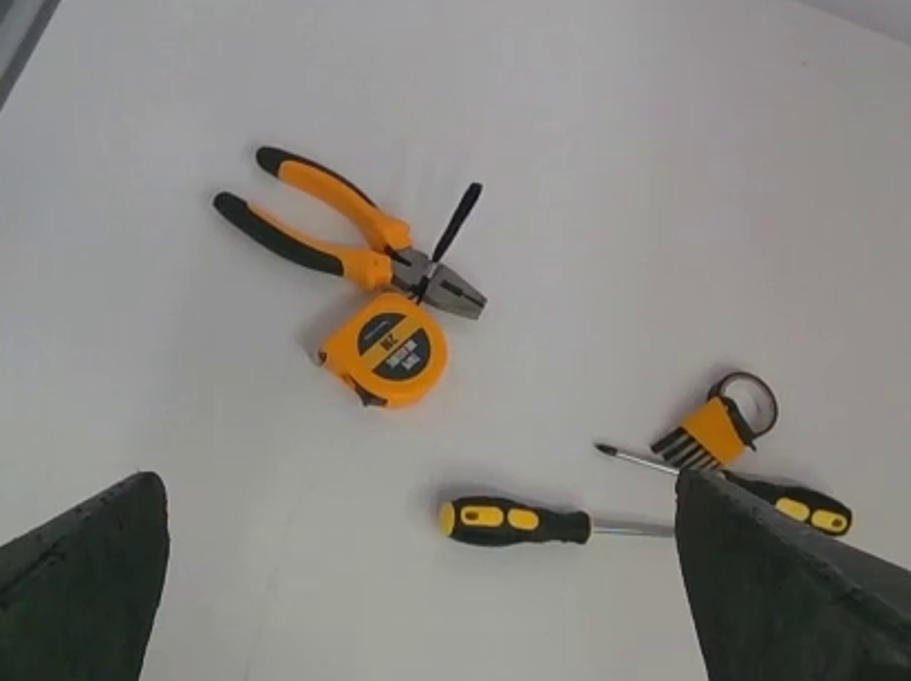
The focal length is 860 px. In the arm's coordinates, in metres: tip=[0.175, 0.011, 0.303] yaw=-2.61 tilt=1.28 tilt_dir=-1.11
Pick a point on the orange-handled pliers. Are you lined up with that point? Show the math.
Orange-handled pliers: pixel (389, 263)
Going straight down, the gripper lands at: (286, 657)
Offset right in the picture ~ 0.045 m
Offset up in the picture ~ 0.214 m
Picture right, in the arm's axes = (cos(yaw), sin(yaw)) = (cos(-2.61), sin(-2.61)) = (-0.862, -0.507)
Picture up, in the arm's axes = (-sin(yaw), cos(yaw)) = (0.507, -0.862)
Move = offset right * picture right + offset up * picture up = 0.045 * (-0.862, -0.507) + 0.214 * (0.507, -0.862) = (0.070, -0.207) m
Target = tip + move = (0.175, 0.011) + (0.070, -0.207) = (0.245, -0.196) m
Distance to move = sqrt(0.070**2 + (-0.207)**2) = 0.219 m
Lined up (within 0.02 m)? 0.219 >= 0.02, so no
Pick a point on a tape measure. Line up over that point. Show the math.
Tape measure: pixel (389, 353)
Going straight down, the gripper lands at: (286, 657)
Offset right in the picture ~ 0.045 m
Offset up in the picture ~ 0.156 m
Picture right, in the arm's axes = (cos(yaw), sin(yaw)) = (cos(-2.61), sin(-2.61)) = (-0.862, -0.507)
Picture up, in the arm's axes = (-sin(yaw), cos(yaw)) = (0.507, -0.862)
Move = offset right * picture right + offset up * picture up = 0.045 * (-0.862, -0.507) + 0.156 * (0.507, -0.862) = (0.040, -0.157) m
Target = tip + move = (0.175, 0.011) + (0.040, -0.157) = (0.215, -0.146) m
Distance to move = sqrt(0.040**2 + (-0.157)**2) = 0.162 m
Lined up before the move (within 0.02 m)? 0.162 >= 0.02, so no
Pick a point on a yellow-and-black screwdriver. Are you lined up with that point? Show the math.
Yellow-and-black screwdriver: pixel (473, 519)
Going straight down, the gripper lands at: (286, 657)
Offset right in the picture ~ 0.089 m
Offset up in the picture ~ 0.066 m
Picture right, in the arm's axes = (cos(yaw), sin(yaw)) = (cos(-2.61), sin(-2.61)) = (-0.862, -0.507)
Picture up, in the arm's axes = (-sin(yaw), cos(yaw)) = (0.507, -0.862)
Move = offset right * picture right + offset up * picture up = 0.089 * (-0.862, -0.507) + 0.066 * (0.507, -0.862) = (-0.043, -0.102) m
Target = tip + move = (0.175, 0.011) + (-0.043, -0.102) = (0.132, -0.091) m
Distance to move = sqrt((-0.043)**2 + (-0.102)**2) = 0.111 m
Lined up (within 0.02 m)? 0.111 >= 0.02, so no
